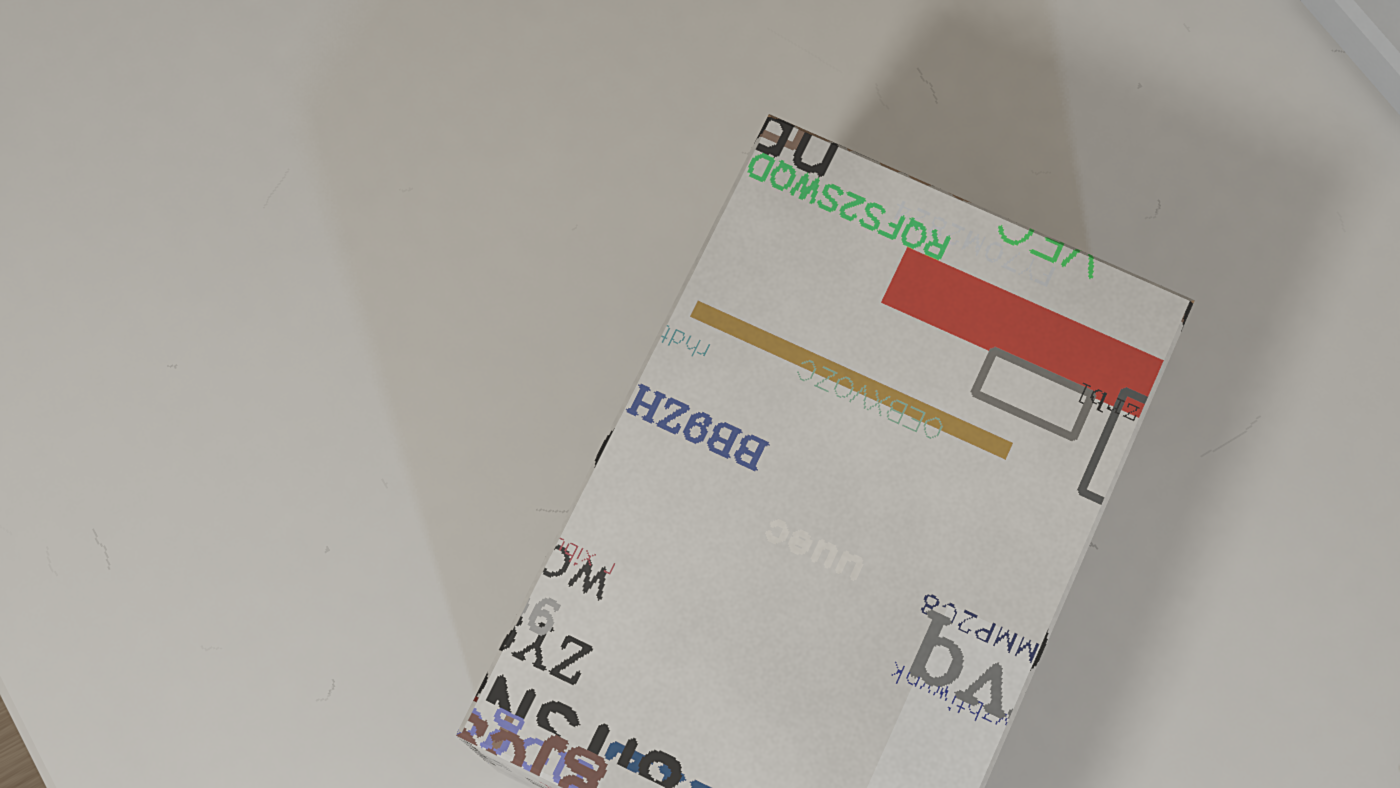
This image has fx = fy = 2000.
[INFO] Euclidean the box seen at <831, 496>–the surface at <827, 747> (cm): 3.9
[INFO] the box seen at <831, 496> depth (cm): 31.7
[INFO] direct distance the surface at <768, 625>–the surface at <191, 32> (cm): 18.9
